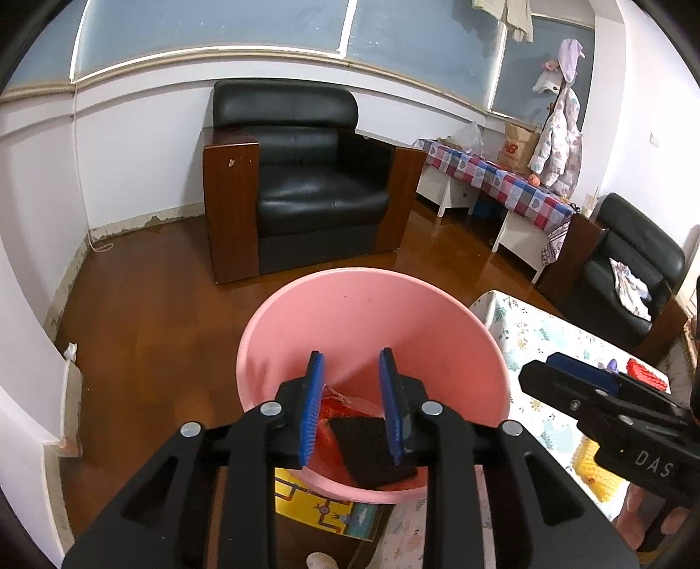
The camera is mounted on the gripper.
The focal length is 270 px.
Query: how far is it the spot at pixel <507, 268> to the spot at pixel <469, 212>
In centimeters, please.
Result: Straight line: 81.9 cm.
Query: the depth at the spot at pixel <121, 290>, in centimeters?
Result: I'd estimate 83.1 cm.
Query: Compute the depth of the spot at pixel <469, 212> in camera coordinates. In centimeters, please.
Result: Close to 210.3 cm.
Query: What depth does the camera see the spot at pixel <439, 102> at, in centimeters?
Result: 164.0 cm from the camera.
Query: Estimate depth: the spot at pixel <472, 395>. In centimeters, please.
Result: Maybe 22.6 cm.
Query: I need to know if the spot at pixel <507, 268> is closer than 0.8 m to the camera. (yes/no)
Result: no
